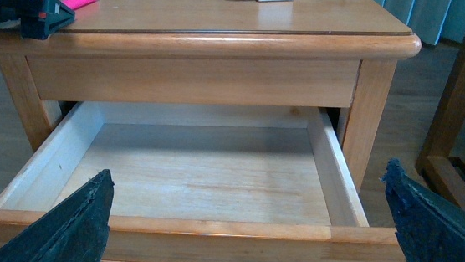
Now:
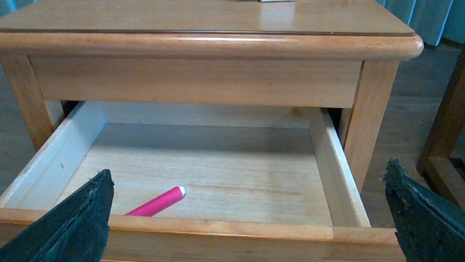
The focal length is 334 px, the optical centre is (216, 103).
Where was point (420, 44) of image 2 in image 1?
[417, 43]
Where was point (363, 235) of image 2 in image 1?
[361, 235]
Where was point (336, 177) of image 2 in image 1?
[334, 177]
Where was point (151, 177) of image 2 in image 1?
[150, 178]
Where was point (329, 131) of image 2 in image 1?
[328, 130]
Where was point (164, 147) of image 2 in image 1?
[162, 148]
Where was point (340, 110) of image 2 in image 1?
[338, 110]
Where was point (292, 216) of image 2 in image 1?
[290, 216]
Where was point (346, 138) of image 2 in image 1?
[345, 138]
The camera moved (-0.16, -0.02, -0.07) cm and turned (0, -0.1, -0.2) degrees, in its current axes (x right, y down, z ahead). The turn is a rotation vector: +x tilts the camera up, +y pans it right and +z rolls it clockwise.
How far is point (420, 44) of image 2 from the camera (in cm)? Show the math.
Match in image 1: (417, 43)
Lens distortion: small
Without the rotation = (417, 43) rotated by (0, 0.1, 0.2) degrees = (418, 44)
Shift in x = 418 - 420 = -2 px, too small to triangulate
Estimated depth: about 33.7 cm
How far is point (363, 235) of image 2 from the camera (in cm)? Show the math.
Match in image 1: (361, 235)
Lens distortion: small
Without the rotation = (361, 235) rotated by (0, 0.1, 0.2) degrees = (361, 236)
Shift in x = 361 - 363 = -2 px, too small to triangulate
Estimated depth: about 24.1 cm
